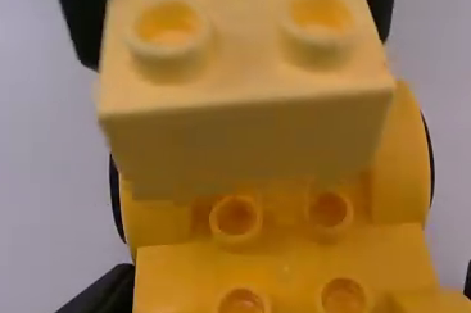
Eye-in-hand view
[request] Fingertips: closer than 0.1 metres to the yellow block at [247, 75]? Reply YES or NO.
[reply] YES
